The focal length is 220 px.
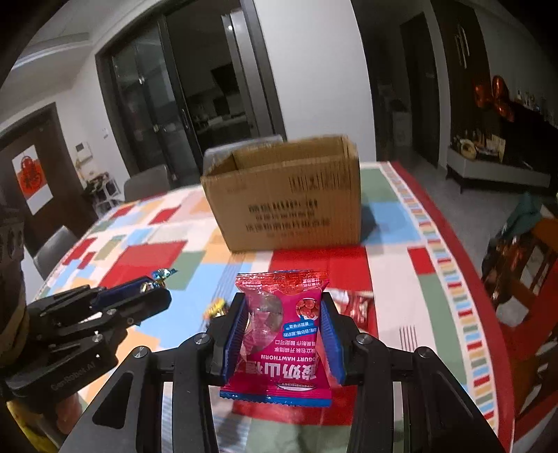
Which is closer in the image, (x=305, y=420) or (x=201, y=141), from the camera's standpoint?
(x=305, y=420)

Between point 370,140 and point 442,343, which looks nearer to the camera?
point 442,343

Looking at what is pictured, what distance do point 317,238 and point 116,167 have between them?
7.511 ft

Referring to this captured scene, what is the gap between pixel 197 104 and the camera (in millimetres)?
3187

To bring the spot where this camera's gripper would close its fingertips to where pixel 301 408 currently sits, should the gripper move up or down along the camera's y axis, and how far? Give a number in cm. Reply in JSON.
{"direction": "down", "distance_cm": 13.6}

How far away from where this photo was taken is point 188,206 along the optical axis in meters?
0.633

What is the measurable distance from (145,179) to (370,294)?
1066 millimetres

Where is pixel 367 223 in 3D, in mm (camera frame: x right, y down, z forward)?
(161, -32, 385)

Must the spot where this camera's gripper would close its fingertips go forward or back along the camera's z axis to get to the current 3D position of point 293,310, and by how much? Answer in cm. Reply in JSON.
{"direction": "back", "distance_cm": 2.2}

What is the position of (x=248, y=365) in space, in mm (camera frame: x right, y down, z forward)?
(-18, 65, 97)

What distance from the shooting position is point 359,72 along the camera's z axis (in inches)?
37.66

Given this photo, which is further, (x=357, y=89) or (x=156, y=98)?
(x=156, y=98)

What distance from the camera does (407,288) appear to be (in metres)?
0.255

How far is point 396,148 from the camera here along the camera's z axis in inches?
111.98

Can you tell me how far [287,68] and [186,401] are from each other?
1.474 m

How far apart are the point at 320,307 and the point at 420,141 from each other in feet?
11.380

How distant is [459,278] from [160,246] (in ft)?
2.027

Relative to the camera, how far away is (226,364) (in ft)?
0.221

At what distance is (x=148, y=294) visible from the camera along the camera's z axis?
0.397ft

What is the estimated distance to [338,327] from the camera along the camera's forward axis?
8.6cm

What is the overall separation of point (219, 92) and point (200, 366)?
4176 mm

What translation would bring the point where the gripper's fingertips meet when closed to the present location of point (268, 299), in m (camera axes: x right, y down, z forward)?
(-0.009, -0.004, -0.015)

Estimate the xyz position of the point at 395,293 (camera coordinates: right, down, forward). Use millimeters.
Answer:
(151, 73, 254)

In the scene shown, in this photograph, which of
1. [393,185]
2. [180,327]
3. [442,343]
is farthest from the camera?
[393,185]

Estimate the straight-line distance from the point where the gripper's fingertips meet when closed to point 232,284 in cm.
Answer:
22.0

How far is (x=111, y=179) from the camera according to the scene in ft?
5.524

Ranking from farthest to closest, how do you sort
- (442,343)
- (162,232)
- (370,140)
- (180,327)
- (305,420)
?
(370,140) > (162,232) > (180,327) > (442,343) > (305,420)
